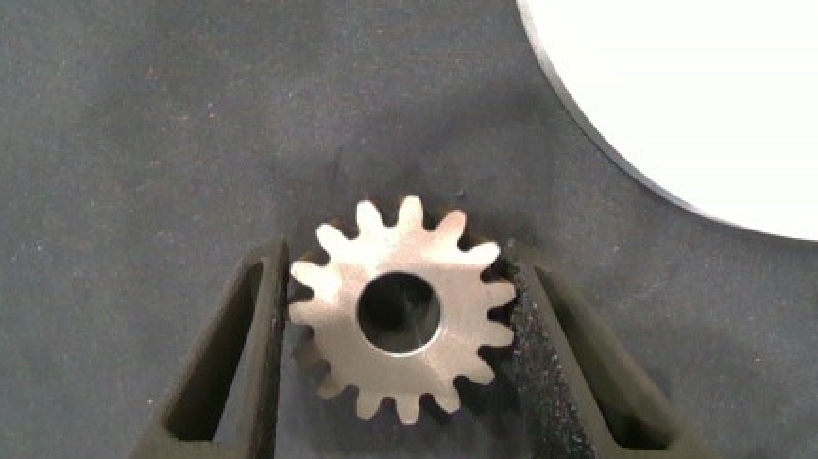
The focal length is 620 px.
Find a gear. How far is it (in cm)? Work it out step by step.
Location: (403, 301)
Endpoints: (397, 410), (406, 197)
Size in pixels = √((406 - 397)² + (410 - 197)²) = 213 px
True size ≈ 4.2 cm
Depth = focal length · true size / size in pixels = 620 · 4.2 / 213 = 12.2 cm
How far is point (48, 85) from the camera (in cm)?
13.2
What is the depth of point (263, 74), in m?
0.130
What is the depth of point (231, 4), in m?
0.128
